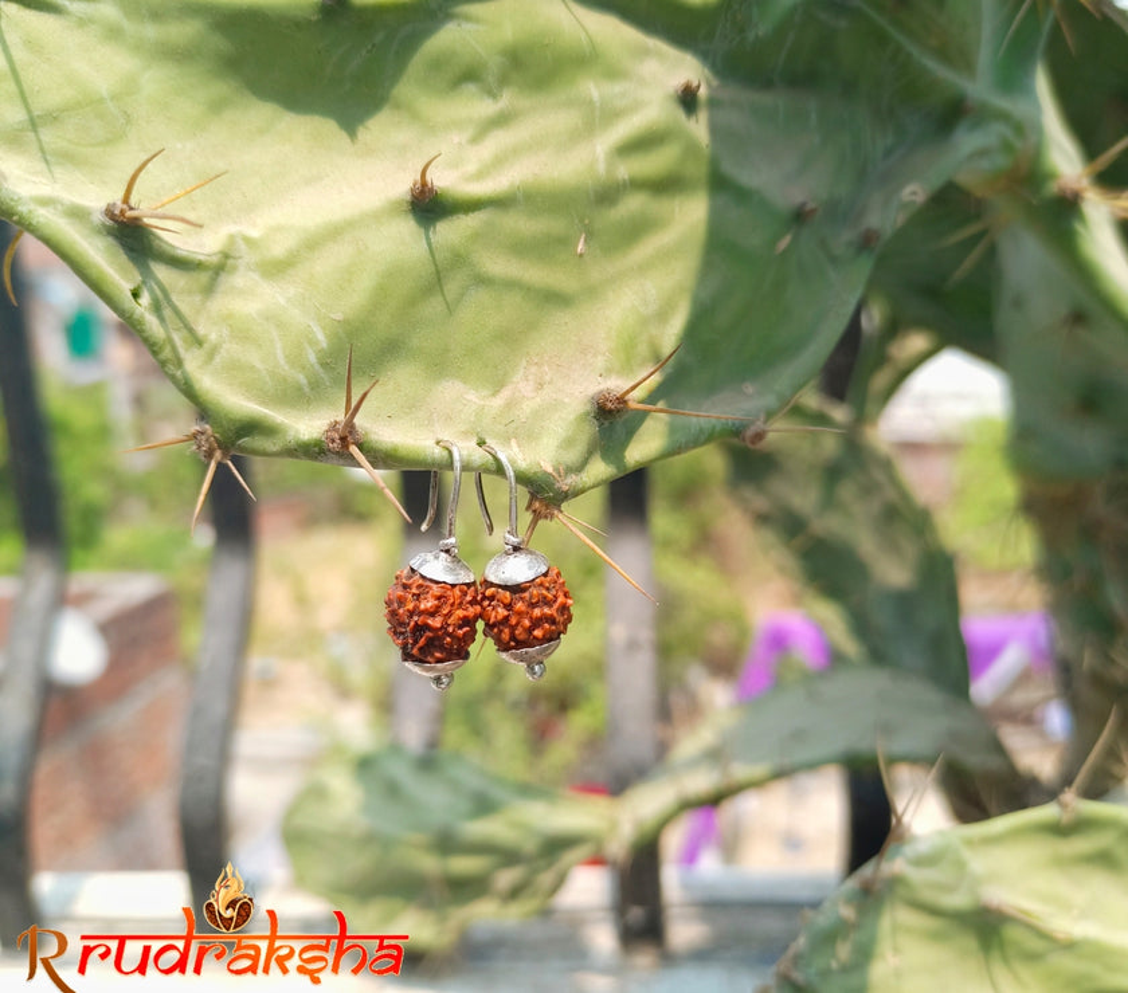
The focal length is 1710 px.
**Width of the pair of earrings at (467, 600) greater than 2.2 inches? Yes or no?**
No

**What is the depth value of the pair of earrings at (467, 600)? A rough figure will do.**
13 inches

